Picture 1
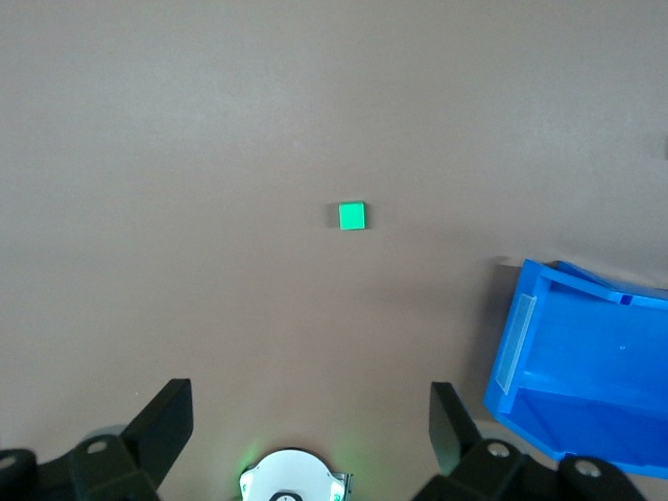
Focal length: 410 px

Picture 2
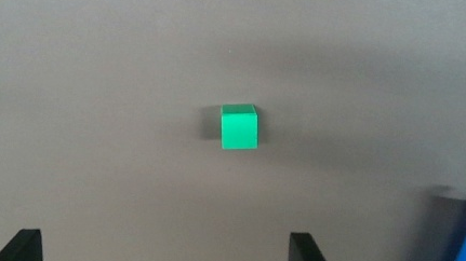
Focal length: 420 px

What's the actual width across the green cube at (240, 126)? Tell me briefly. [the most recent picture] 3.6 cm or so.
